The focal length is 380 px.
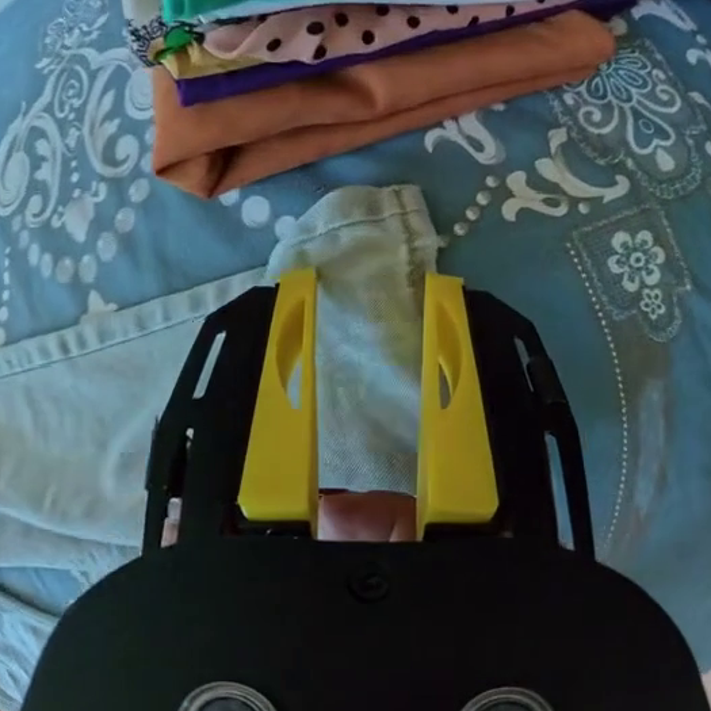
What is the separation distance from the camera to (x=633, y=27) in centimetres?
22.4

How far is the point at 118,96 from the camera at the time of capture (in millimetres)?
311

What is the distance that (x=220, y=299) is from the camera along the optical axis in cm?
30.4

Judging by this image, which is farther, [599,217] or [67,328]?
[67,328]

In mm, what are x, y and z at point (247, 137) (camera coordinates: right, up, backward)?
(-81, 153, -237)

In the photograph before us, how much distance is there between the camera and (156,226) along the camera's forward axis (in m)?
0.311

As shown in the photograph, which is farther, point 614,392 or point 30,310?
point 30,310

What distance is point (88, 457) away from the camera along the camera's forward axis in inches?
13.14

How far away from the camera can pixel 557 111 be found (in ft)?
0.829

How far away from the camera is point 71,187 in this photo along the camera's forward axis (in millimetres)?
325

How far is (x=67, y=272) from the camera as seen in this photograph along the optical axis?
0.328 metres

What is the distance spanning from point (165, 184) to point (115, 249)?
0.081 m

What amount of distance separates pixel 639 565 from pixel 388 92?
18.39 inches

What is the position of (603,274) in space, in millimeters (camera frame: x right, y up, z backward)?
(200, 59, -261)

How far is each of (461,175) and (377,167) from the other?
69 mm

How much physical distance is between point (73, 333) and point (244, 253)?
20.8cm

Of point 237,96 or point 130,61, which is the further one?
point 130,61

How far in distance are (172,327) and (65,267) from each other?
0.160 m

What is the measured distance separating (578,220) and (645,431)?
0.188 m

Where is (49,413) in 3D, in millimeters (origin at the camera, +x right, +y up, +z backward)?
(-330, -77, -339)

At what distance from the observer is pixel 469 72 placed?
22.3 centimetres
